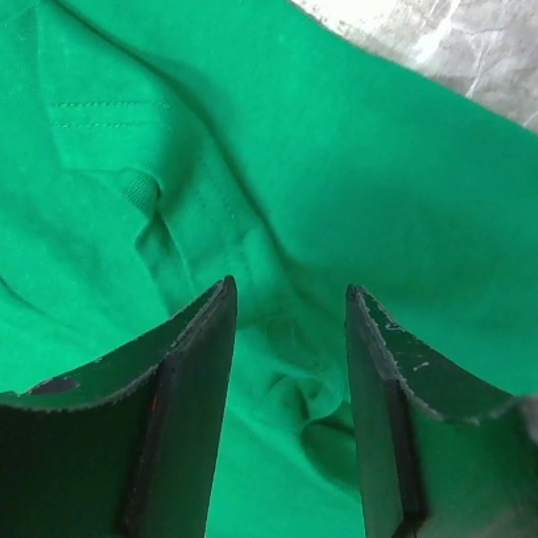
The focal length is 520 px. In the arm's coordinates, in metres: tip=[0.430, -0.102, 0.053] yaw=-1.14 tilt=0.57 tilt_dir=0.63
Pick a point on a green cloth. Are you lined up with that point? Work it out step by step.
Green cloth: pixel (125, 127)
Where the gripper would land: (306, 252)
Offset right in the image ≈ -0.057 m
Offset up in the image ≈ 0.043 m
Image right, in the arm's axes = (cos(yaw), sin(yaw)) = (cos(-1.14), sin(-1.14)) = (0.418, -0.909)
Image up, in the arm's axes = (-sin(yaw), cos(yaw)) = (0.909, 0.418)
Move = offset right × image right + offset up × image up = -0.057 × (0.418, -0.909) + 0.043 × (0.909, 0.418) = (0.015, 0.070) m
Goal = tip + move = (0.430, -0.102) + (0.015, 0.070) = (0.445, -0.032) m
Distance to move = √(0.015² + 0.070²) = 0.072 m
Lined up (within 0.02 m)? 0.072 ≥ 0.02, so no
